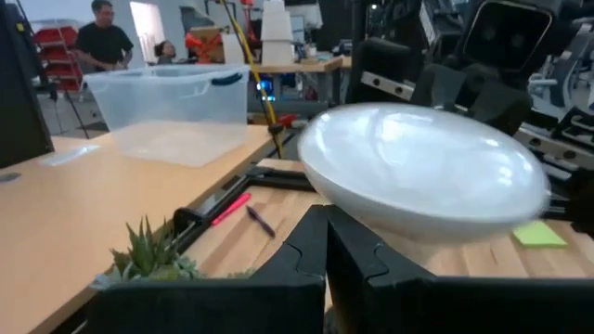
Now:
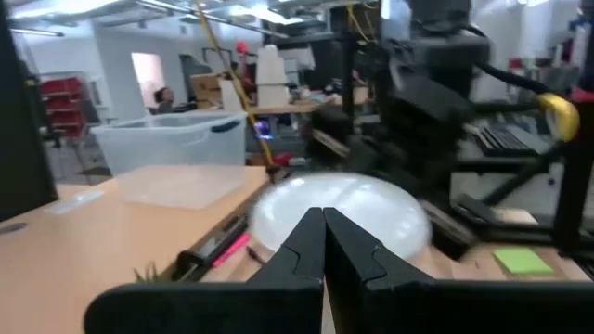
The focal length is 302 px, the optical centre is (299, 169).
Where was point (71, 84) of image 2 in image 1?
[66, 34]
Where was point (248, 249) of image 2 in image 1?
[248, 208]
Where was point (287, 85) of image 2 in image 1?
[293, 44]
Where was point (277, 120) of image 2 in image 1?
[281, 80]
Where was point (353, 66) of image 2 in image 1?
[365, 21]
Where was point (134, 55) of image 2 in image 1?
[132, 4]
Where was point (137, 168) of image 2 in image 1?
[134, 121]
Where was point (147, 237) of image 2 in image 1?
[144, 193]
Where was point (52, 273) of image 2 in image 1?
[47, 224]
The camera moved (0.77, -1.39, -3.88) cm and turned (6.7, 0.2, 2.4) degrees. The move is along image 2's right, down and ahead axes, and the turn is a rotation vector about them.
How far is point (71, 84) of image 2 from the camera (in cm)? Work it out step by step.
Match in image 1: (66, 34)
Lens distortion: small
Without the rotation = (66, 34) rotated by (-6.7, -0.2, -2.4) degrees = (70, 83)
Disparity in x = 70 - 71 = -1 px, too small to triangulate
Estimated depth ≈ 487.5 cm
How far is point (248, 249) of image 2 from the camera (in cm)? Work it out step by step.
Match in image 1: (248, 208)
Lens distortion: small
Without the rotation = (248, 208) rotated by (-6.7, -0.2, -2.4) degrees = (248, 247)
Disparity in y = 247 - 249 = -2 px, too small to triangulate
Estimated depth ≈ 69.6 cm
